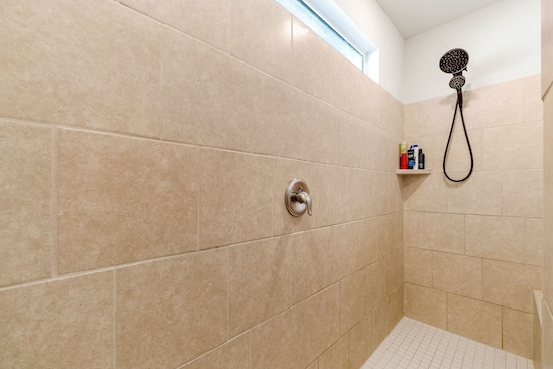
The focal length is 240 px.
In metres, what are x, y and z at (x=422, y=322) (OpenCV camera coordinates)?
(1.12, 1.06, 1.91)

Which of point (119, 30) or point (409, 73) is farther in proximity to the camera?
point (409, 73)

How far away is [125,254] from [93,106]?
13.5 inches

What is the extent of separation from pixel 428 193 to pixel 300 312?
1443 millimetres

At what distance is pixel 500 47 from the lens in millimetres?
1643

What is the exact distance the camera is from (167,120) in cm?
64

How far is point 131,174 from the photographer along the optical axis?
1.90ft

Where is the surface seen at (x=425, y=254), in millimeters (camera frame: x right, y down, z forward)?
(1137, 536, 1901)

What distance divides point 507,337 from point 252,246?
1896mm

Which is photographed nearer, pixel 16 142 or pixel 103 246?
pixel 16 142

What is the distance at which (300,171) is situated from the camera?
3.42 feet

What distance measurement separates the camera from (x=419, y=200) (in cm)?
194

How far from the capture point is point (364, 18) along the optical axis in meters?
1.52

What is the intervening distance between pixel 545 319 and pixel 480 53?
198 centimetres

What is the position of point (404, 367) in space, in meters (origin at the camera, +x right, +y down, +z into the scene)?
(0.75, 1.08, 1.47)

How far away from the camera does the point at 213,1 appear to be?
0.74 m

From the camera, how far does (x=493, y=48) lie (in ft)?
5.46

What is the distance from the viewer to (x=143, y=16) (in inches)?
23.5

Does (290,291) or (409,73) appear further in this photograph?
(409,73)

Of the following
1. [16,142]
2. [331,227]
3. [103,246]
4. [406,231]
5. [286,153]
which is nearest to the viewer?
[16,142]

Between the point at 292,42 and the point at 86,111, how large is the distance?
80 centimetres

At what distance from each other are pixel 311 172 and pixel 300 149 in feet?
0.41

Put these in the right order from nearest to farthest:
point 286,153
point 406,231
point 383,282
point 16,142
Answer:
1. point 16,142
2. point 286,153
3. point 383,282
4. point 406,231
